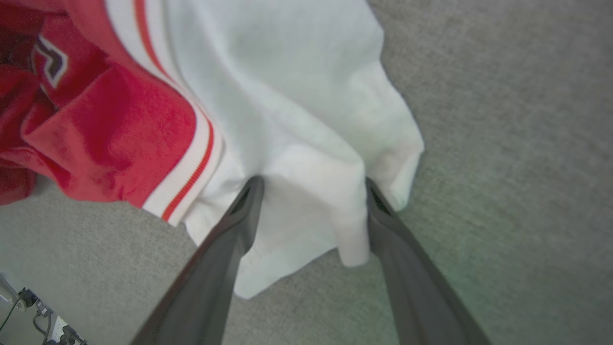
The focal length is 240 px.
I'm checking: the white sleeve at pixel (x=287, y=96) further than 20 cm from the camera? Write 1 for yes and 0 for no.
=> 0
How far does the camera sit from point (x=122, y=324)? (Unit: centimeters)
=> roughly 13.4 cm
Point (x=246, y=235) is less than 12 cm from camera, true? Write 1 for yes and 0 for no.
=> 1
Of the two, point (x=471, y=90) and point (x=195, y=210), which one is farther back?
=> point (x=195, y=210)
Estimate the true distance between the white sleeve at pixel (x=287, y=96) and point (x=195, y=210). (Unit: centimeters)
=> roughly 6.5 cm
From the camera, how far is point (x=200, y=119)? (Unit: centimeters)
=> roughly 9.5 cm
For this image, determine the depth of point (x=490, y=88). (Unit: centimeters)
=> roughly 7.8 cm
Report the depth value at point (x=457, y=149). (Unit: centimeters)
=> roughly 8.2 cm
